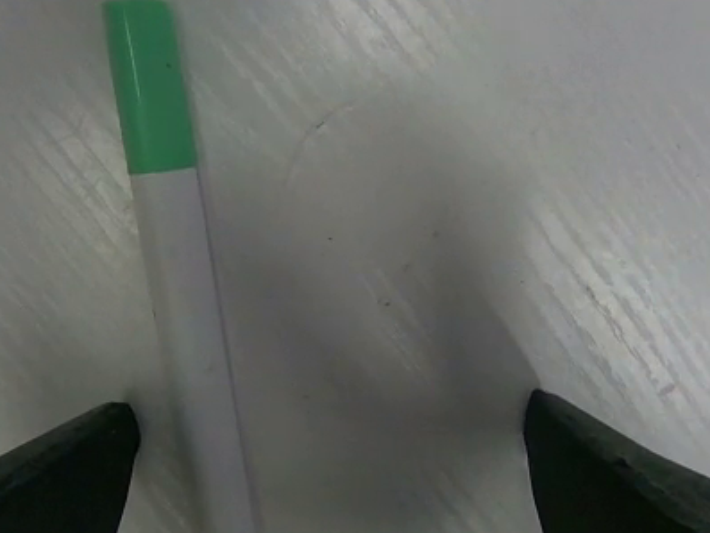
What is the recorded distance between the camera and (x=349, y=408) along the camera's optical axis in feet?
0.491

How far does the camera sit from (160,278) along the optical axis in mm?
140

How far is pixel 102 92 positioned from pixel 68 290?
4.0 cm

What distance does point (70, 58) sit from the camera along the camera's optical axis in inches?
5.34

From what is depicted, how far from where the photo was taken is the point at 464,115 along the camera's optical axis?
5.46 inches

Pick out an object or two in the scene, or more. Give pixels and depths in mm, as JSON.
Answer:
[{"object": "green cap", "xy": [152, 83], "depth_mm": 132}, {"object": "white pen", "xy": [202, 369], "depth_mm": 145}]

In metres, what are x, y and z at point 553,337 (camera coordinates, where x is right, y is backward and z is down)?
(0.041, -0.147, 0.015)

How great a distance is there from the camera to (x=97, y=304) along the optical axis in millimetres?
145

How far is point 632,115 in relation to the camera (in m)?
0.139

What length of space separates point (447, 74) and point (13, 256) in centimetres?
9.3

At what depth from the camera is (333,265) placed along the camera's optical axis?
14.4 cm

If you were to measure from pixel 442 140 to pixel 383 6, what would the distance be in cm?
2.7

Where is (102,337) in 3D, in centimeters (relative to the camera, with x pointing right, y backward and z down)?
(-5.3, -14.6, 1.5)

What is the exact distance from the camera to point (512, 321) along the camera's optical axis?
146 millimetres

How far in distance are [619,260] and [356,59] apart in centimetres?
6.6
